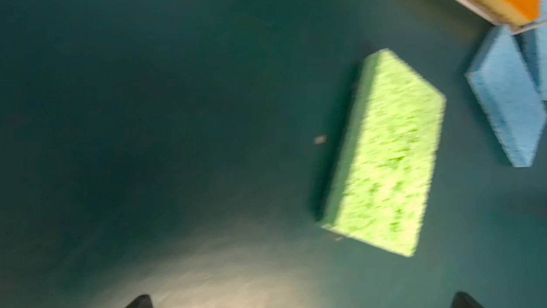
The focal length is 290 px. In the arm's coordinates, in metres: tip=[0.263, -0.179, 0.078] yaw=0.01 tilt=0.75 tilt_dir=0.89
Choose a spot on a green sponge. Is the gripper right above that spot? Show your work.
Green sponge: pixel (387, 157)
Going straight down, the gripper lands at: (230, 252)
Offset right in the picture ≈ 0.094 m
Offset up in the picture ≈ 0.046 m
Picture right, in the arm's axes = (cos(yaw), sin(yaw)) = (cos(0.01), sin(0.01)) = (1.000, 0.010)
Picture up, in the arm's axes = (-sin(yaw), cos(yaw)) = (-0.010, 1.000)
Move = offset right × picture right + offset up × picture up = 0.094 × (1.000, 0.010) + 0.046 × (-0.010, 1.000) = (0.094, 0.047) m
Goal = tip + move = (0.263, -0.179) + (0.094, 0.047) = (0.357, -0.132) m
Distance to move = √(0.094² + 0.047²) = 0.105 m
Lined up (within 0.02 m)? 0.105 ≥ 0.02, so no
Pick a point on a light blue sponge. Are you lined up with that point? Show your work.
Light blue sponge: pixel (498, 75)
Going straight down, the gripper lands at: (230, 252)
Offset right in the picture ≈ 0.249 m
Offset up in the picture ≈ 0.121 m
Picture right, in the arm's axes = (cos(yaw), sin(yaw)) = (cos(0.01), sin(0.01)) = (1.000, 0.010)
Picture up, in the arm's axes = (-sin(yaw), cos(yaw)) = (-0.010, 1.000)
Move = offset right × picture right + offset up × picture up = 0.249 × (1.000, 0.010) + 0.121 × (-0.010, 1.000) = (0.248, 0.123) m
Goal = tip + move = (0.263, -0.179) + (0.248, 0.123) = (0.511, -0.056) m
Distance to move = √(0.248² + 0.123²) = 0.277 m
Lined up (within 0.02 m)? 0.277 ≥ 0.02, so no
